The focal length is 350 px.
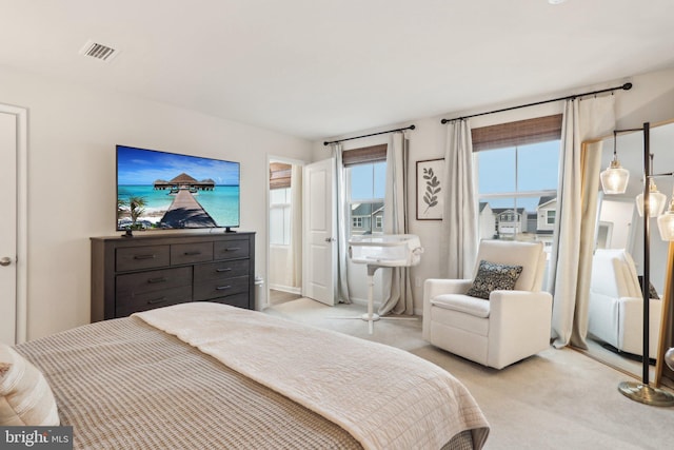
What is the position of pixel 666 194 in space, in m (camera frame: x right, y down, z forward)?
(2.40, -0.22, 2.52)

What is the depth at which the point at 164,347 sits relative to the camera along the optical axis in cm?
142

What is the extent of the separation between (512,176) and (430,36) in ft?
6.70

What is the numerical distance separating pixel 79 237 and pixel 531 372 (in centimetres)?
395

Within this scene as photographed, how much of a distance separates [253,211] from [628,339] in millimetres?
3977

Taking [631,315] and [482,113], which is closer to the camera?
[631,315]

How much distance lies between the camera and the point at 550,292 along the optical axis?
333cm

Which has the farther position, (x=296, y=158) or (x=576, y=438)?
(x=296, y=158)

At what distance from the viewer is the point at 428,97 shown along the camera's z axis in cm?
348

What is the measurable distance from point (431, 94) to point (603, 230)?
1.95m

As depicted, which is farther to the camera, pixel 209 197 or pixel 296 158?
pixel 296 158

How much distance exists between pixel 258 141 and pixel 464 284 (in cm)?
307

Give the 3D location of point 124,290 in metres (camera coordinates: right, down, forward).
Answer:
(-1.77, 0.54, 2.88)

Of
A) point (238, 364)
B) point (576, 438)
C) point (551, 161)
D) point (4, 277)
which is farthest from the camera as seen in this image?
point (551, 161)

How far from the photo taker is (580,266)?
3.14 metres

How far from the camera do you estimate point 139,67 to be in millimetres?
2766

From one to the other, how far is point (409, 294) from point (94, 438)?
3815 millimetres

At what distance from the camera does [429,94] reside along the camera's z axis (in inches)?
134

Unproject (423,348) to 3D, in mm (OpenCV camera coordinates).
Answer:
(790, 1121, 3145)

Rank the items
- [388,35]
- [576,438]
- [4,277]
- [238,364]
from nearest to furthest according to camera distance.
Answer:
[238,364], [576,438], [388,35], [4,277]

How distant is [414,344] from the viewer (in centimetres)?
325

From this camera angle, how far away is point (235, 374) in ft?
3.81

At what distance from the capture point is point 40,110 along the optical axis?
288 cm
